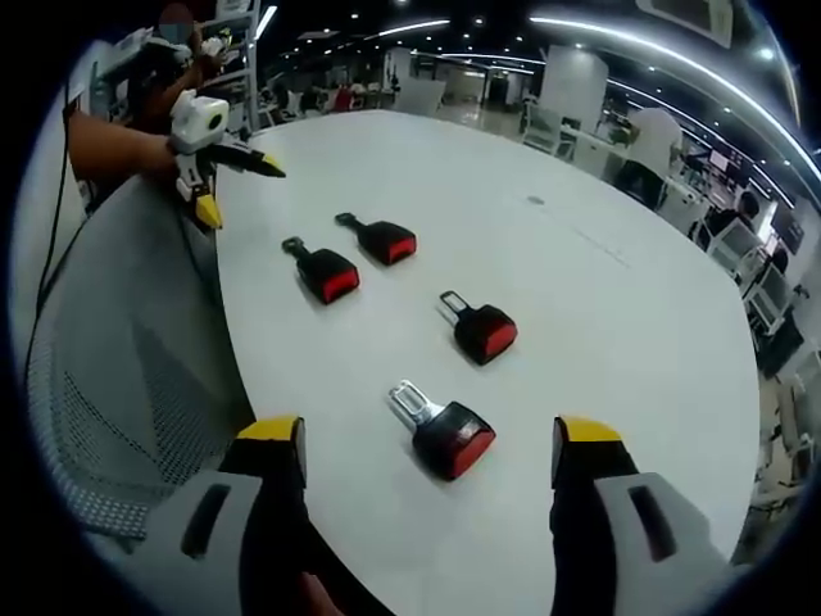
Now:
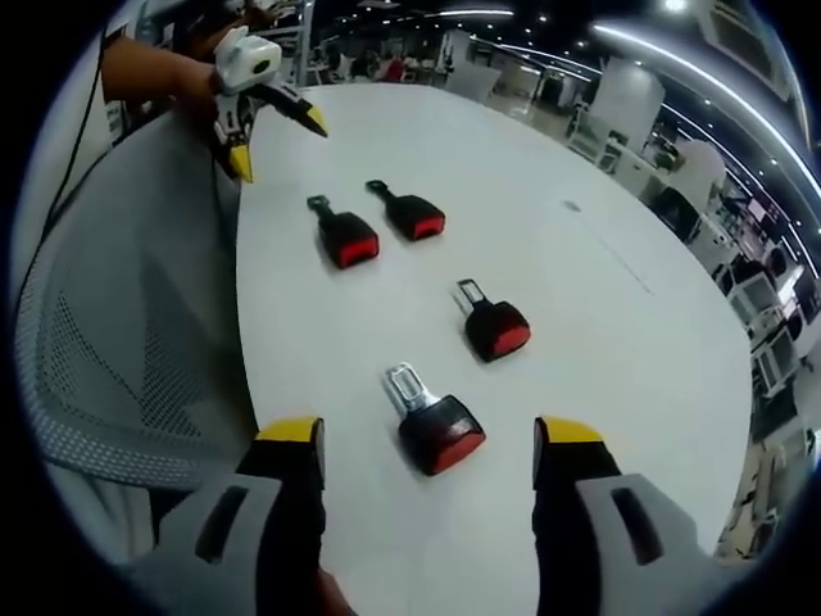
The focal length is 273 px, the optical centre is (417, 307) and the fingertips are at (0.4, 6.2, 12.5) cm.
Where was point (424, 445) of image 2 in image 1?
[437, 454]
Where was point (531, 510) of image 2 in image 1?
[549, 508]
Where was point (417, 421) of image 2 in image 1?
[427, 432]
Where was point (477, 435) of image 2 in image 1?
[487, 434]
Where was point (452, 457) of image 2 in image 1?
[466, 460]
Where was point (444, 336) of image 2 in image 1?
[435, 348]
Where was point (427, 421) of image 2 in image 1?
[436, 430]
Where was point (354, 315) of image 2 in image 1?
[348, 345]
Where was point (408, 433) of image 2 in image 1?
[421, 445]
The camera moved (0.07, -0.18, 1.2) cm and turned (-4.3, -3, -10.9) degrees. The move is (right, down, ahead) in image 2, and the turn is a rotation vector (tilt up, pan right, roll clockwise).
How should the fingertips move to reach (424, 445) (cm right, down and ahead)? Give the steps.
In image 1: (437, 454)
Lens distortion: too large to triangulate
Depth ≈ 17.1 cm
Right of the camera ≈ 0.5 cm
Down from the camera ≈ 9.5 cm
Offset = (right, down, depth) - fingertips = (0.5, 9.5, 17.1) - (0.4, 6.2, 12.5) = (0.1, 3.3, 4.6) cm
Between the fingers? no
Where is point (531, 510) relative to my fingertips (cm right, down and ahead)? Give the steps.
In image 1: (549, 508)
Lens distortion: too large to triangulate
Depth ≈ 16.3 cm
Right of the camera ≈ 9.3 cm
Down from the camera ≈ 16.6 cm
Offset = (right, down, depth) - fingertips = (9.3, 16.6, 16.3) - (0.4, 6.2, 12.5) = (8.9, 10.4, 3.8) cm
Between the fingers? no
